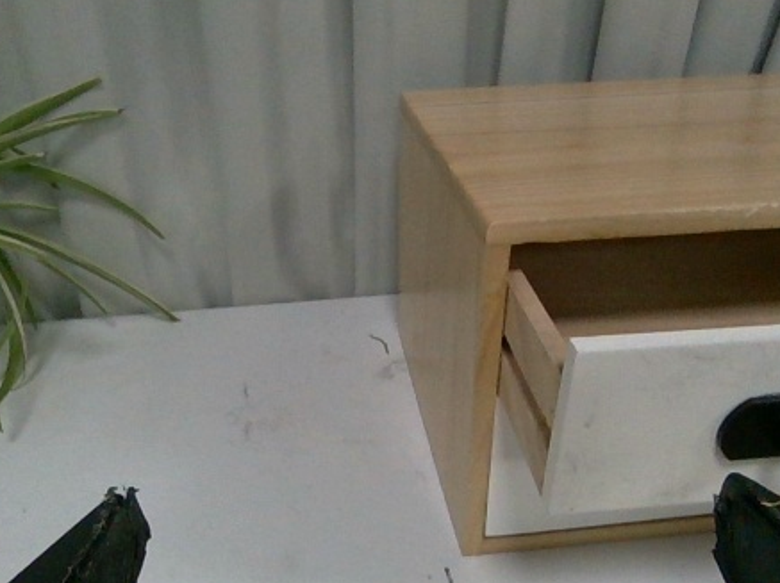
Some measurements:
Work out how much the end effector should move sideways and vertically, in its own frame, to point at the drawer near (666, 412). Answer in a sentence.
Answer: It's 11.0 centimetres to the right and 8.6 centimetres down in the gripper's frame.
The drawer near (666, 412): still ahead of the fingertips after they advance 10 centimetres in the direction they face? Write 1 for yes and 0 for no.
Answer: 1
